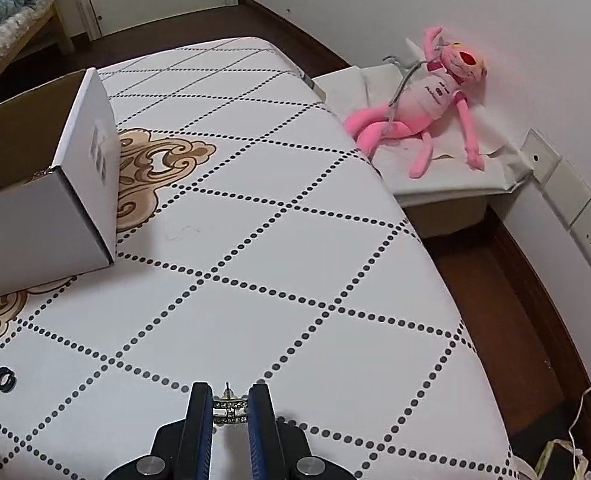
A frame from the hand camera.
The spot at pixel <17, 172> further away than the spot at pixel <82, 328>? yes
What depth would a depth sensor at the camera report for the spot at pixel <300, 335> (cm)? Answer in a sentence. It's roughly 15.9 cm from the lens.
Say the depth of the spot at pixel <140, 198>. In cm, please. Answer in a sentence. I'd say 21.2 cm.
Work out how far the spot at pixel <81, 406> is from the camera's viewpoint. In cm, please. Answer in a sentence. The camera is 13.0 cm from the spot at pixel <81, 406>.
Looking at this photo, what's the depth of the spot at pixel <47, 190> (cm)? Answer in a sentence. Its depth is about 13.0 cm.
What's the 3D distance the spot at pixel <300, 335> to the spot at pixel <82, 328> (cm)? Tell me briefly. Estimated: 10.7 cm.
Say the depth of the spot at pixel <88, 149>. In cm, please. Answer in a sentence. It's 16.3 cm away.
